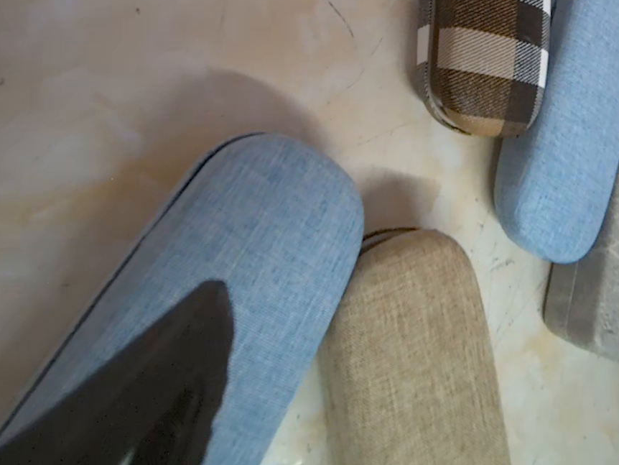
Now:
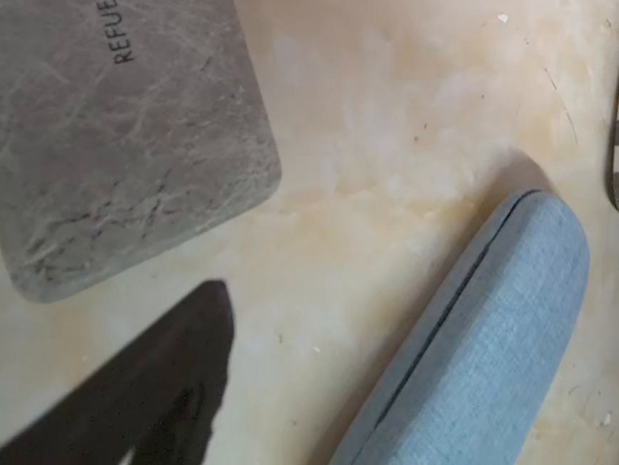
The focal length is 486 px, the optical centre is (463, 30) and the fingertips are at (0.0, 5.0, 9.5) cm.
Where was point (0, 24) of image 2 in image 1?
out of view
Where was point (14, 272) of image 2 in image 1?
out of view
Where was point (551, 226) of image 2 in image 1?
[251, 187]
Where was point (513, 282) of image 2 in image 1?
[160, 292]
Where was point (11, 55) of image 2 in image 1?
out of view
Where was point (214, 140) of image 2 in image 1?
out of view
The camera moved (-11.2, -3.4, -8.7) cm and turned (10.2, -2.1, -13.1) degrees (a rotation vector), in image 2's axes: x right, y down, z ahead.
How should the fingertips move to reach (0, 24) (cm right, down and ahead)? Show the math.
Same point in image 1: out of view, so can't triangulate
Depth ≈ 11.7 cm
Right of the camera = (x − centre x) × depth ÷ focal length = (0 − 463) × 11.7 ÷ 486 = -11.1 cm
Down from the camera = (y − centre y) × depth ÷ focal length = (24 − 30) × 11.7 ÷ 486 = -0.1 cm
Offset = (right, down, depth) − fingertips = (-11.1, -0.1, 11.7) − (0.0, 5.0, 9.5) = (-11.1, -5.1, 2.2) cm
Is that point where the fingertips would close? no
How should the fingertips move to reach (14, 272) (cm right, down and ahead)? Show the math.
Same point in image 1: out of view, so can't triangulate
Depth ≈ 11.3 cm
Right of the camera ≈ -10.5 cm
Down from the camera ≈ 5.3 cm
Offset = (right, down, depth) − fingertips = (-10.5, 5.3, 11.3) − (0.0, 5.0, 9.5) = (-10.5, 0.3, 1.8) cm
Is that point where the fingertips would close? no
